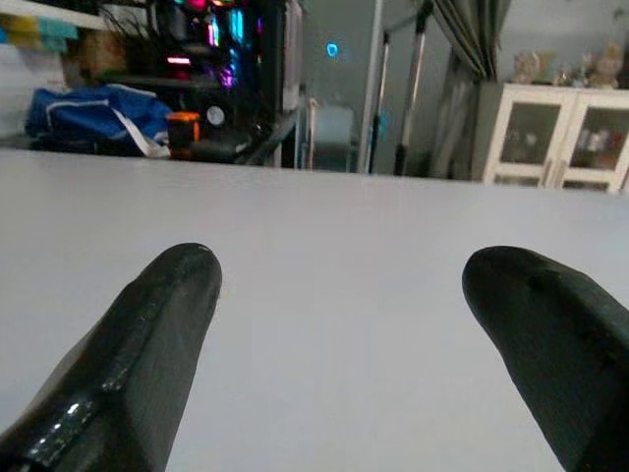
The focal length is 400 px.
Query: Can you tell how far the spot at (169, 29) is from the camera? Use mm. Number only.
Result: 1186
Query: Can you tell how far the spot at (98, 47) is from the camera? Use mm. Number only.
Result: 1093
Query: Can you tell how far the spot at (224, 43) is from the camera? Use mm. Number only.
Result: 1180
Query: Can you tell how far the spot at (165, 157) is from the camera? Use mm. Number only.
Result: 818
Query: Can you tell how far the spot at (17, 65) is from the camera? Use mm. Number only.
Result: 904
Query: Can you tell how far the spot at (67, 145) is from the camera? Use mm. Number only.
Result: 868
